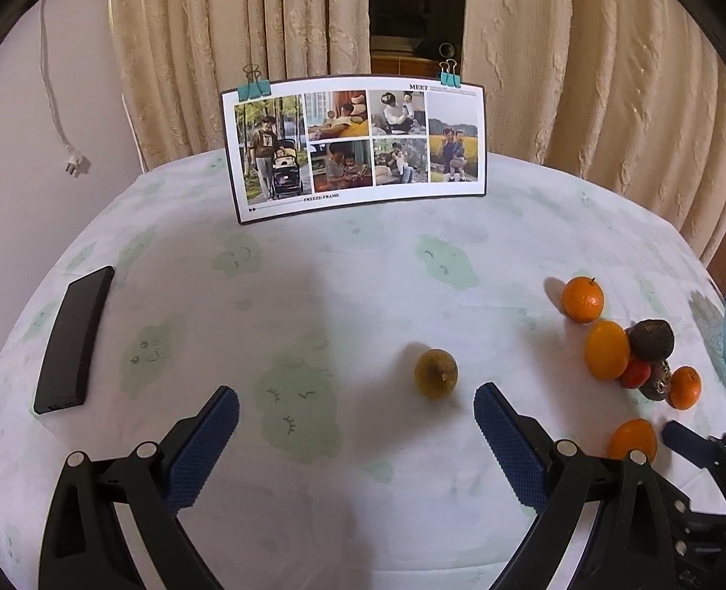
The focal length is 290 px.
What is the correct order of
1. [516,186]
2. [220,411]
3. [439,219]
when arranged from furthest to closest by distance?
1. [516,186]
2. [439,219]
3. [220,411]

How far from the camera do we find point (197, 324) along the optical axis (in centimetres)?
19.4

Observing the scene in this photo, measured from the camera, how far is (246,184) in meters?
0.27

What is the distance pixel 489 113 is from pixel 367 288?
1.940ft

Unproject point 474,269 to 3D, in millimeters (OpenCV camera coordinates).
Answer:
(96, -23, 240)

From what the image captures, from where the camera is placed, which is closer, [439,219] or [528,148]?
[439,219]

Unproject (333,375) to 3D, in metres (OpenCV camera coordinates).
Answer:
(-0.017, 0.048, 0.171)

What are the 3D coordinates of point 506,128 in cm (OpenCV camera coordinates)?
(33.1, -38.4, 53.7)

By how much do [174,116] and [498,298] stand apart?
80.9 centimetres

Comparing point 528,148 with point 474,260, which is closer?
point 474,260

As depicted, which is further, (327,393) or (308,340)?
(308,340)

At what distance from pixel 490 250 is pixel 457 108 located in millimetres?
174

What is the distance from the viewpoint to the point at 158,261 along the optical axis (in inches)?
9.73

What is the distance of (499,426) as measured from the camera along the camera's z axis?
0.283ft

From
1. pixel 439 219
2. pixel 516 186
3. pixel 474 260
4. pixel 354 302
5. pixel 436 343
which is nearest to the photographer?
pixel 436 343

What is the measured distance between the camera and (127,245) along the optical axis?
0.27m

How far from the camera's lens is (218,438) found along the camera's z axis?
8.5cm

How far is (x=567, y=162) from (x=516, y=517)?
758mm

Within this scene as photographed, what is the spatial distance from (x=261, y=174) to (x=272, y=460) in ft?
0.84

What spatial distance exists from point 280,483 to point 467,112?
1.272 feet

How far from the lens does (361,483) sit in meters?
0.13

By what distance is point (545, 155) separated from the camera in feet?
1.66

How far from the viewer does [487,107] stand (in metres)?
0.53
